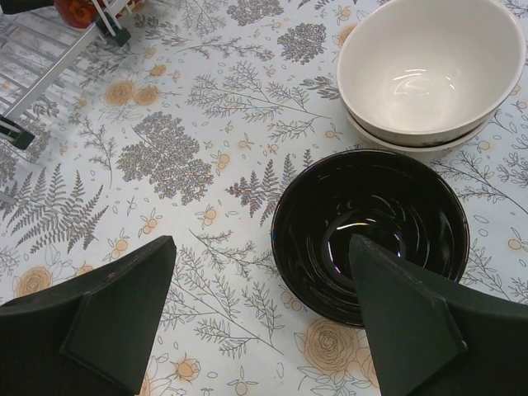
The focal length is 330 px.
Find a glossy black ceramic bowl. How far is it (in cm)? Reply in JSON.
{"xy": [382, 195], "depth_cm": 22.9}
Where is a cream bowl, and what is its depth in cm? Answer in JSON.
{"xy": [427, 66], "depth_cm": 26.1}
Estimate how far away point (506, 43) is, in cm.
20.8
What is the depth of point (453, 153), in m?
0.28
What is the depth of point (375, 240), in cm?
23.4
